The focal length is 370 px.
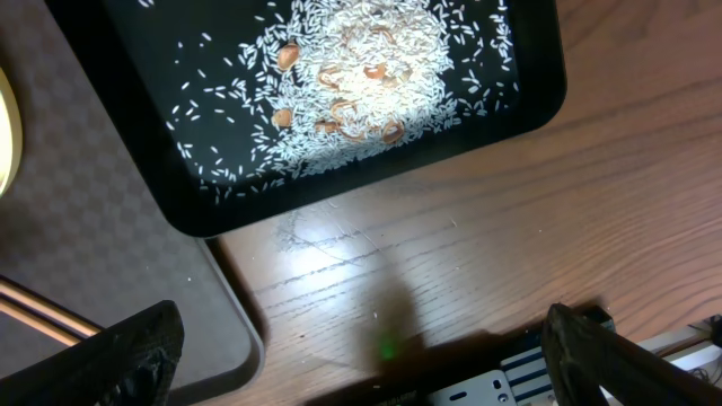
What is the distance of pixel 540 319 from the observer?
335 millimetres

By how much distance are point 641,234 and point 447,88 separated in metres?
0.215

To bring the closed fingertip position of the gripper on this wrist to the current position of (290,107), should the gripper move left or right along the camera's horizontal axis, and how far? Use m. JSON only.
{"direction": "left", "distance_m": 0.047}

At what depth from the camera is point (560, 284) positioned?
0.323 m

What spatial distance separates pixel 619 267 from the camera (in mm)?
320

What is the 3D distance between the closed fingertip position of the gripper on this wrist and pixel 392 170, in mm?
173

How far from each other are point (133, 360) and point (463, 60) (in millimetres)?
251

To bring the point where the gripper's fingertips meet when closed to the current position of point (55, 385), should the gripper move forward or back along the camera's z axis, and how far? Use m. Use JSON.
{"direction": "back", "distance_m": 0.037}

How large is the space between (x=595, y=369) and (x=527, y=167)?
0.235 m

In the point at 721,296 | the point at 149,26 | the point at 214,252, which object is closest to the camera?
the point at 149,26

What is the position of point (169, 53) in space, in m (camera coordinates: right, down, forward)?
(-0.127, -0.100, 0.245)

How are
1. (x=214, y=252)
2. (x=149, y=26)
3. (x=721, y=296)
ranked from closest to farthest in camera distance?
(x=149, y=26) < (x=214, y=252) < (x=721, y=296)

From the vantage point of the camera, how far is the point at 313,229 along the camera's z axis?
0.971 ft

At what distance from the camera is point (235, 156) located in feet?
0.886

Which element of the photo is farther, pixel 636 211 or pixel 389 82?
pixel 636 211

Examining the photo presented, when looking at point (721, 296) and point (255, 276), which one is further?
point (721, 296)

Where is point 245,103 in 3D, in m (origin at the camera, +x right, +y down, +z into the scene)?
(-0.079, -0.069, 0.257)

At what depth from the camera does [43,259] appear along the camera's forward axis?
0.290 metres

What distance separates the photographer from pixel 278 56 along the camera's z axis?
0.248m

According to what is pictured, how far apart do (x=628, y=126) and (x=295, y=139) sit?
0.831 feet

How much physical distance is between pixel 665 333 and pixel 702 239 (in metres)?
0.099

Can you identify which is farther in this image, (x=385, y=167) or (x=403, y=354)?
(x=403, y=354)

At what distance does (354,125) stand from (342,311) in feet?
0.536

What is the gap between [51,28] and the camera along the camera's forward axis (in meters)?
0.237

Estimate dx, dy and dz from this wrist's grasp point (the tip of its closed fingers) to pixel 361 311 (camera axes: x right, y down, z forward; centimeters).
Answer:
(0.4, 6.3, 22.9)

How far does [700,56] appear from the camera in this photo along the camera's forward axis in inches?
10.29

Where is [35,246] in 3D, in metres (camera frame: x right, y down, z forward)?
(-0.254, 0.036, 0.286)
